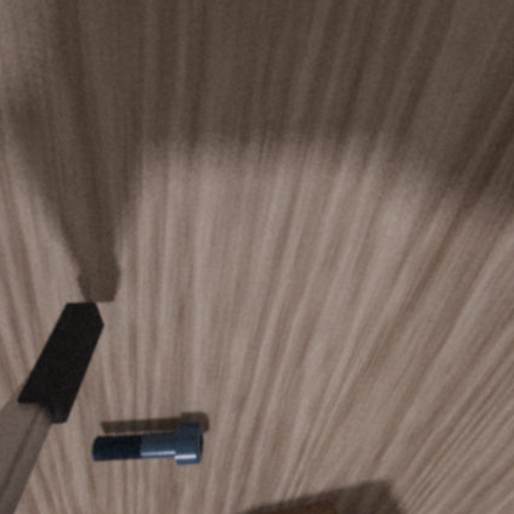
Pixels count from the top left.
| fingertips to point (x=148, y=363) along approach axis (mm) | 6 |
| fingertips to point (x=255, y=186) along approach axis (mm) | 8 |
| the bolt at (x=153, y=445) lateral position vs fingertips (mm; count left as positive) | +48 |
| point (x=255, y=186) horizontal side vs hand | left |
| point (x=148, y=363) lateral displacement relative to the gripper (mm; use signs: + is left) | +46 |
